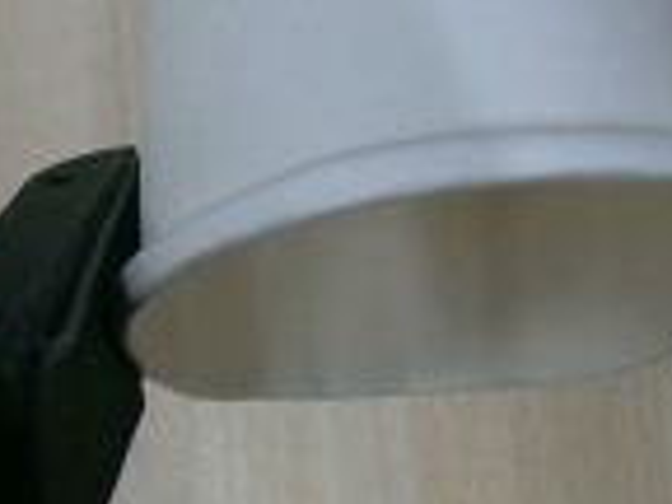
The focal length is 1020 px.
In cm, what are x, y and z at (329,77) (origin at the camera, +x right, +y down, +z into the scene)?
(0.0, -1.2, 6.6)

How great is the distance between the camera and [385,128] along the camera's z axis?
0.207 ft

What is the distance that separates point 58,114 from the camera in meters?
0.200

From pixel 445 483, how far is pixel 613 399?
34mm

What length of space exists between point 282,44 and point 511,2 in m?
0.016

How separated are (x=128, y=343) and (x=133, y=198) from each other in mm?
12

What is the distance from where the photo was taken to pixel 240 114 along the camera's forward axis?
6.9cm

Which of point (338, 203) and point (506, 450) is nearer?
point (338, 203)

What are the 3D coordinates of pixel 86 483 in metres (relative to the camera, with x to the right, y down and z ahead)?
(-0.019, 0.018, 0.080)

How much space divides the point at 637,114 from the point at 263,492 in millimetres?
145

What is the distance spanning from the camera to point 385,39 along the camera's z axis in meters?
0.065

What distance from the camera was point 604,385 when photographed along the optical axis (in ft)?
0.603

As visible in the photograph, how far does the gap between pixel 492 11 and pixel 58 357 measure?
3.8cm

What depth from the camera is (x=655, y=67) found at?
0.068 metres

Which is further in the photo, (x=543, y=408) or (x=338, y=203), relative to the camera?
(x=543, y=408)

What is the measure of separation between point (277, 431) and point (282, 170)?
135 millimetres

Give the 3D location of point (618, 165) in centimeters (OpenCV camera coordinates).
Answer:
(1.8, -0.5, 6.3)

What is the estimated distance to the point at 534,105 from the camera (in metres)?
0.063

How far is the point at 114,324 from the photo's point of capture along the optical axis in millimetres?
81

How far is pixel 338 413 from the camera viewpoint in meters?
0.193

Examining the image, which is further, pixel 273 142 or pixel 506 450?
pixel 506 450
